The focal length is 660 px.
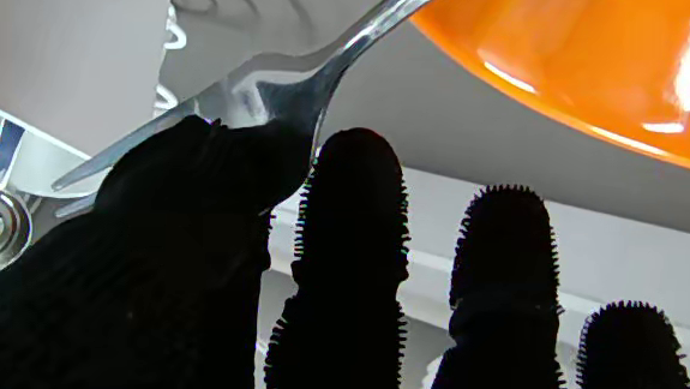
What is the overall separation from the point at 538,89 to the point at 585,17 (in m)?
0.020

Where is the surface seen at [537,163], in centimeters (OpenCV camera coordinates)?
(10.7, -1.7, 37.7)

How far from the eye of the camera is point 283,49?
34.7 cm

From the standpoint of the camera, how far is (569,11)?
159 mm

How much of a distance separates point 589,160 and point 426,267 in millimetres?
134

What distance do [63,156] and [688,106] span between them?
189mm

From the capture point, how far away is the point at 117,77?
19.6 centimetres

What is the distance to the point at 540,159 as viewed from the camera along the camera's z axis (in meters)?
0.371

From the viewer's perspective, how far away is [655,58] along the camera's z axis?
16.3cm

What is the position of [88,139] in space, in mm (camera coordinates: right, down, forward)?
(-73, -15, 181)

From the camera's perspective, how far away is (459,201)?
45.1cm

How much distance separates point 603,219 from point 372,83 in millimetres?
176

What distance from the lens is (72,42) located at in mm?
178

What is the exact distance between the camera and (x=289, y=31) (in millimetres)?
320

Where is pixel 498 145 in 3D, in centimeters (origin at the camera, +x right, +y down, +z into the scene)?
(8.5, -2.7, 37.3)

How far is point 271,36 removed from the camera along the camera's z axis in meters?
0.334

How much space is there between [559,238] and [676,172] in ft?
0.352
